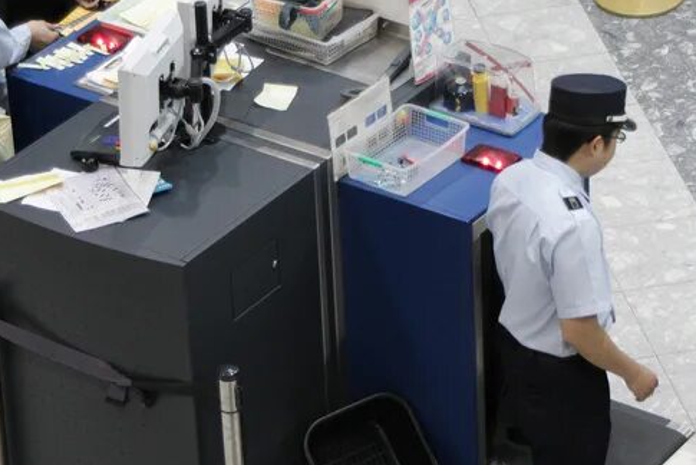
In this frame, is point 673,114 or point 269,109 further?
point 673,114

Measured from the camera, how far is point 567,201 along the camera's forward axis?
5480 millimetres

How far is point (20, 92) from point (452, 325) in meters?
1.55

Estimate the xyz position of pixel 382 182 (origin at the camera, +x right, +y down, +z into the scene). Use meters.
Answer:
(0.10, -0.14, 6.13)

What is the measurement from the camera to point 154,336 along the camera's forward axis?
19.1 feet

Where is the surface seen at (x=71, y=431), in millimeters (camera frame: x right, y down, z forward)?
(-770, 554, 6190)

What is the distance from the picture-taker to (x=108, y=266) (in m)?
5.79

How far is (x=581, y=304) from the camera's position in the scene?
5.47 meters

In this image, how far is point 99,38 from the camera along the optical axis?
6927 millimetres

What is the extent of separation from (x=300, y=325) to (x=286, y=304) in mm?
121

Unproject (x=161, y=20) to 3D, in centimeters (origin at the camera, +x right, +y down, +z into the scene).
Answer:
(-50, -57, 603)

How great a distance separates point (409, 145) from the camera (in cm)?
634

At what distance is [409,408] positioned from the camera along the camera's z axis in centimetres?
639

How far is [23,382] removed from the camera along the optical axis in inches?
245

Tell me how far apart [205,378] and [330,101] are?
1.01 meters

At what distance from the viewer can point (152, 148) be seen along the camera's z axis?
20.1ft

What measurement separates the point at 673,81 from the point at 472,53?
7.39 feet

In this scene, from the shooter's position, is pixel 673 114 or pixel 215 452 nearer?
pixel 215 452

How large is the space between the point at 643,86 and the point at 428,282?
2.70 metres

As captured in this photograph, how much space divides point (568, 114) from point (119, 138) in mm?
1343
